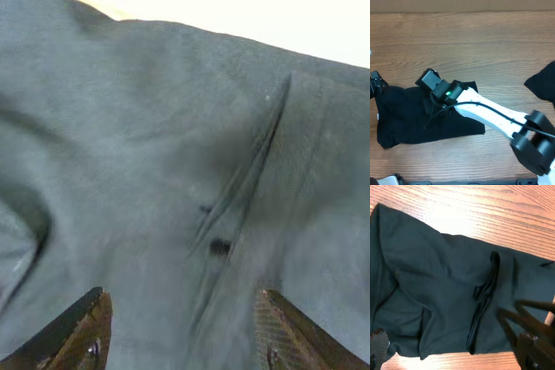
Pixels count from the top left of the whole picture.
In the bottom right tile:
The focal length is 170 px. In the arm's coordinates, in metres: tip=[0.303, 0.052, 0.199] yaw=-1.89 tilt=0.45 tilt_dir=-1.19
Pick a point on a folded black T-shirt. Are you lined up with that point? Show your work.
Folded black T-shirt: pixel (441, 288)
Going straight down, the gripper lands at: (410, 278)
Gap right in the picture ≈ 0.055 m
Gap up in the picture ≈ -0.021 m
Picture right, in the arm's axes = (cos(yaw), sin(yaw)) = (cos(-1.89), sin(-1.89)) = (-0.314, -0.949)
Picture up, in the arm's axes = (-sin(yaw), cos(yaw)) = (0.949, -0.314)
Move = gap right × picture right + gap up × picture up = 0.055 × (-0.314, -0.949) + (-0.021) × (0.949, -0.314) = (-0.037, -0.046) m
New position = tip + move = (0.303, 0.052) + (-0.037, -0.046) = (0.266, 0.006) m
Length of the move = √((-0.037)² + (-0.046)²) = 0.059 m
Lined up (within 0.02 m)? 0.059 ≥ 0.02, so no
